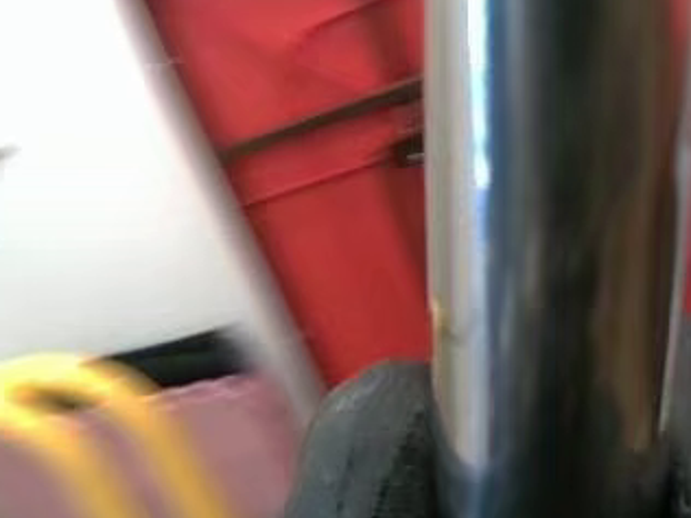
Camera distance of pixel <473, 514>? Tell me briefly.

64 mm, roughly.

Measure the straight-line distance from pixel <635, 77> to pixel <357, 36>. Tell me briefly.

About 916 mm apart.

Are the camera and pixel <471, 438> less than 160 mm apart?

yes

